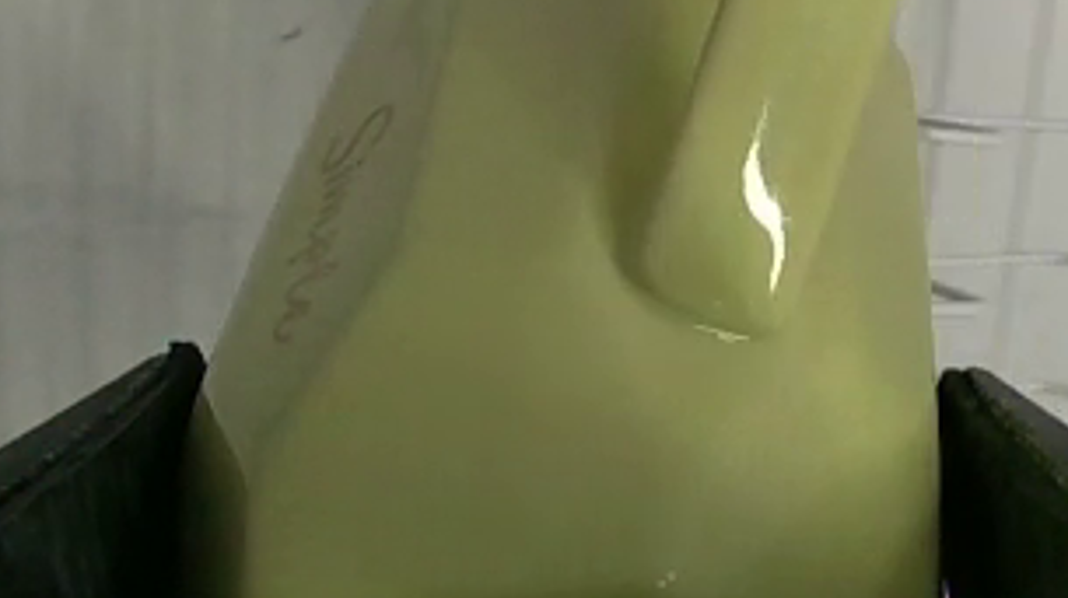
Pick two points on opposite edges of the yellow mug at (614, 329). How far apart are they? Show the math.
True size ~ 6.7 cm
Edges: (230, 317), (930, 339)
Size in pixels = sqrt((930 - 230)**2 + (339 - 317)**2) = 700 px
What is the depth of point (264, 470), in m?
0.112
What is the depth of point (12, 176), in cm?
43.2
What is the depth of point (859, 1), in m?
0.119
